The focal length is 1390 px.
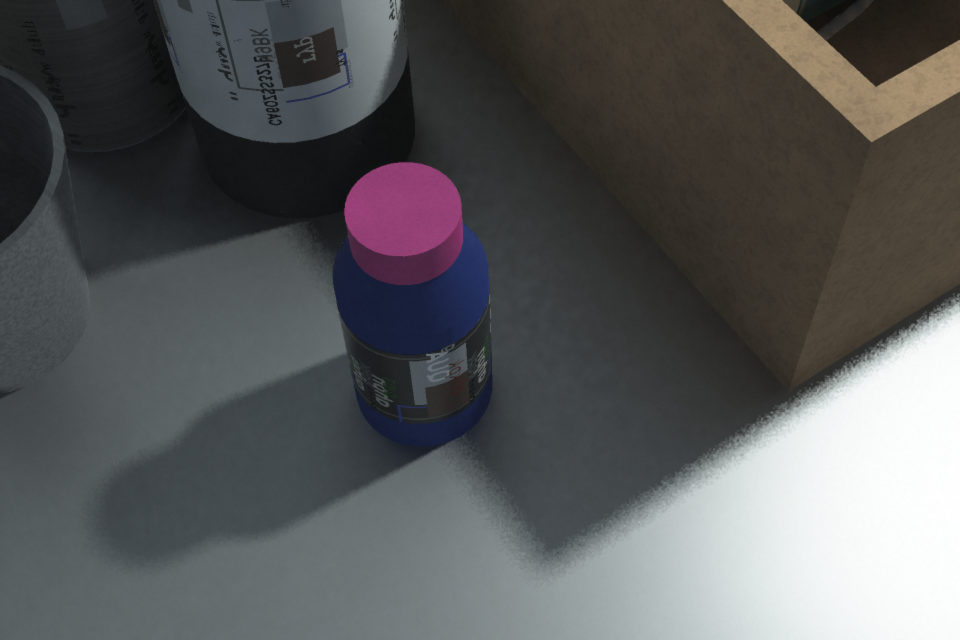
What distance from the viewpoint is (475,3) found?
0.49 meters

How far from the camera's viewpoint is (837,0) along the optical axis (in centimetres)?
47.3

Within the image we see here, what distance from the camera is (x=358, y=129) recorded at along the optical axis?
0.44 m

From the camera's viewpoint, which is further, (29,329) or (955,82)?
(29,329)

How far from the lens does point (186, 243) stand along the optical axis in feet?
1.52

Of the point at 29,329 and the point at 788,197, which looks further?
the point at 29,329

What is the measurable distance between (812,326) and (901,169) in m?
0.06

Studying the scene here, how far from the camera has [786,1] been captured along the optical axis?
0.46m

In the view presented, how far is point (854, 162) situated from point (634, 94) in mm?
99

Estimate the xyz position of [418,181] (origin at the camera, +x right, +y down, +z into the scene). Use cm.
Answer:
(-1.6, -3.6, 36.0)

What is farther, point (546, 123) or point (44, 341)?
point (546, 123)

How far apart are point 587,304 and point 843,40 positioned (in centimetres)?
14.7

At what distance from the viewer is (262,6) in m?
0.39

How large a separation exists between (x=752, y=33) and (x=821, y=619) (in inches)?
6.45

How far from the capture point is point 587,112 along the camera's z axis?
0.46 meters

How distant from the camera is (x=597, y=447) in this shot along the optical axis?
420mm

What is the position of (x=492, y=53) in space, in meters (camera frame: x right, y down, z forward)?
(0.005, -0.096, 0.502)
